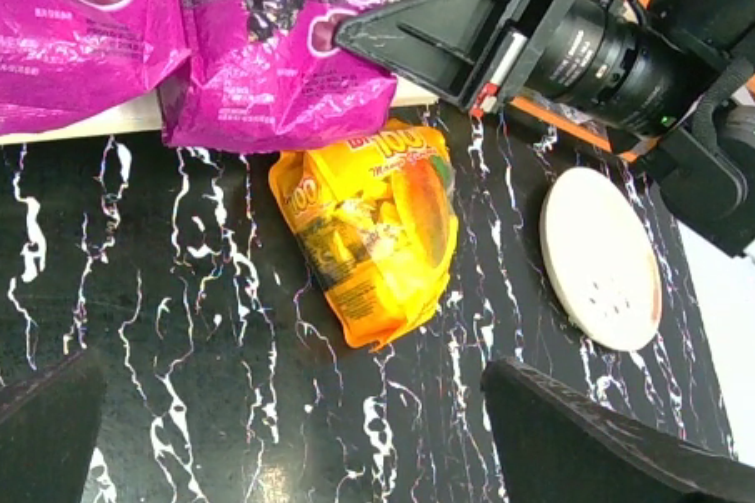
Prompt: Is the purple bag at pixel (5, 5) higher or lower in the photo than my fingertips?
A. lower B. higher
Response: B. higher

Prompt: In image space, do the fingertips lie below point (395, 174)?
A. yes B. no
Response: A. yes

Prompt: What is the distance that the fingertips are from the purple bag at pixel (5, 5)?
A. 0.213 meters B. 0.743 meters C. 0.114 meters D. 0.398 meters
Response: A. 0.213 meters

